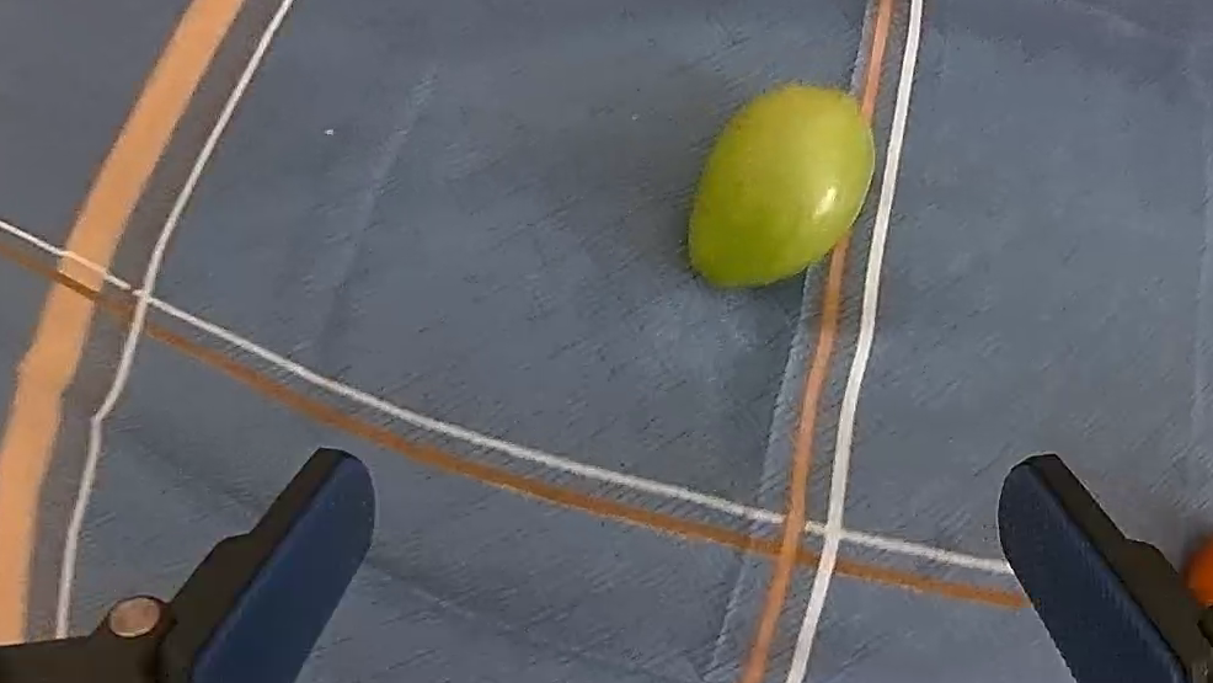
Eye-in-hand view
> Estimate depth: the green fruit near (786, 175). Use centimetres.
It's 15.8 centimetres away.
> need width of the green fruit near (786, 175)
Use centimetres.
I'd say 3.5 centimetres.
